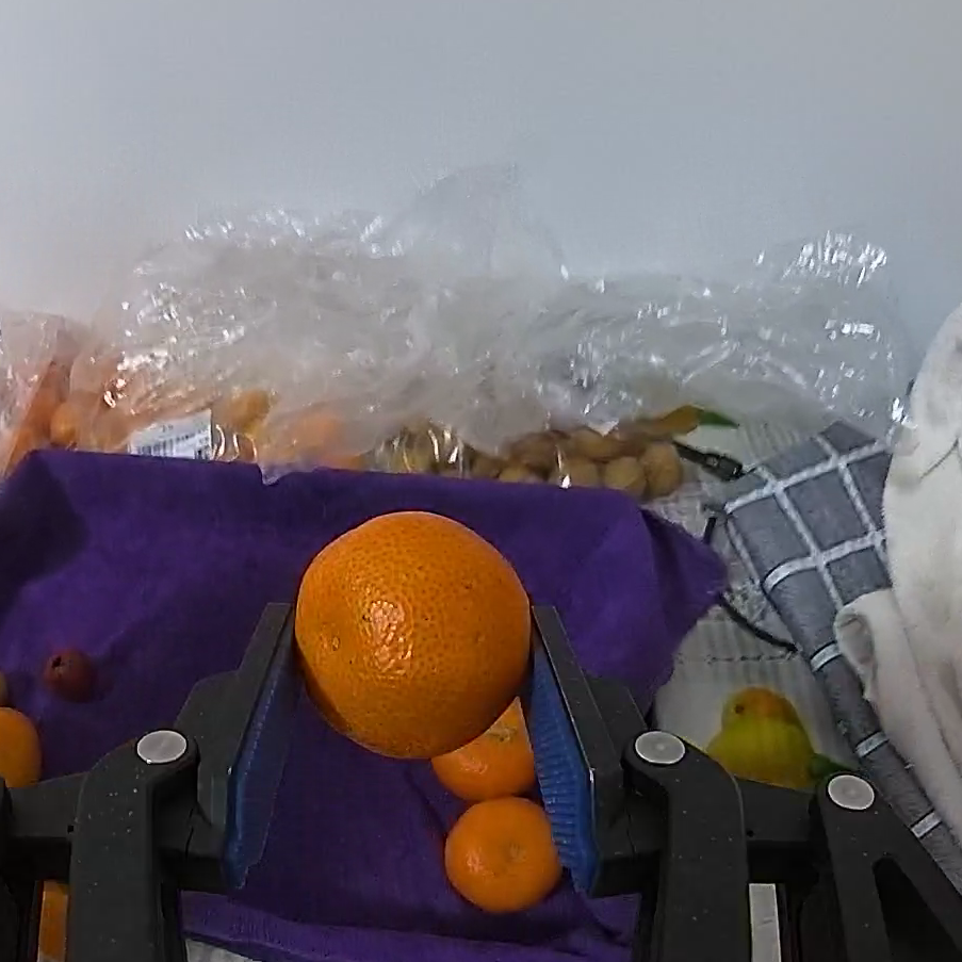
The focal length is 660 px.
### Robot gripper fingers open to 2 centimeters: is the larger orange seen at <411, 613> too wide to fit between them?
yep

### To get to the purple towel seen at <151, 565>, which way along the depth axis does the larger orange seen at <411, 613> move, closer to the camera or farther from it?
farther

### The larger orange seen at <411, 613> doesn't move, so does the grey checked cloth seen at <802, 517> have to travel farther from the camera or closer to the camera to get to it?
closer

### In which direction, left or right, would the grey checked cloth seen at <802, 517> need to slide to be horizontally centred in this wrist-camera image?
left

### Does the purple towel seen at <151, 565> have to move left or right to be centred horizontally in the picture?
right

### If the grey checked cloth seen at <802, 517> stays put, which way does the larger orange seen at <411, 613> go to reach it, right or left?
right

